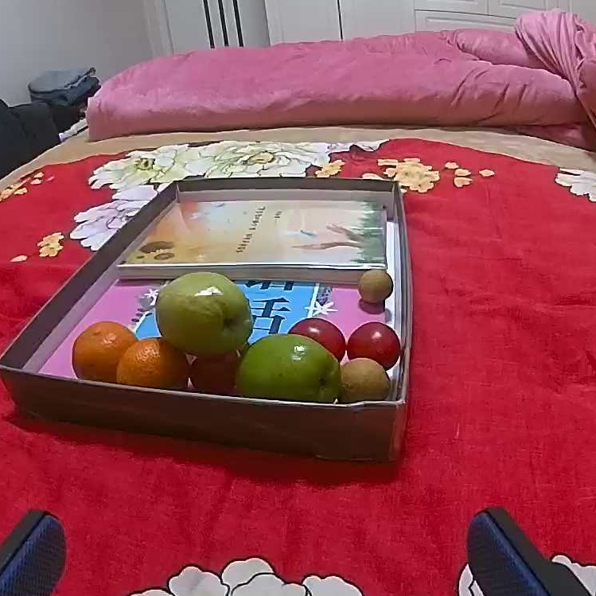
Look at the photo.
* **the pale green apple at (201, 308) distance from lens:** 0.220 m
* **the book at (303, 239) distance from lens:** 0.382 m
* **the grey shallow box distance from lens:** 0.216 m
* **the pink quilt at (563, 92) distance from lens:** 0.613 m
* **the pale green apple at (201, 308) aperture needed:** 0.046 m
